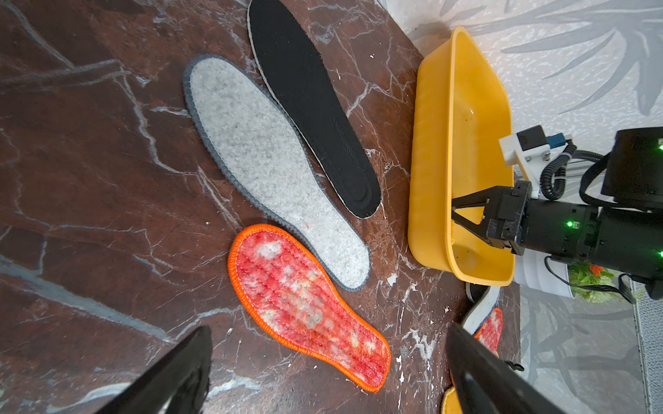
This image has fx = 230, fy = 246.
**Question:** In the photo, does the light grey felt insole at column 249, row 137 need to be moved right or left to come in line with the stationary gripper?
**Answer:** Right.

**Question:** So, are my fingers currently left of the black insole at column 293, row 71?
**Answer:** No.

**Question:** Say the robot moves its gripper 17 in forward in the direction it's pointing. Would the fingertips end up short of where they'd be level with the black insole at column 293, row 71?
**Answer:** No.

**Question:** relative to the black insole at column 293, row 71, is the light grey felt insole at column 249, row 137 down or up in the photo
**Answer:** Down.

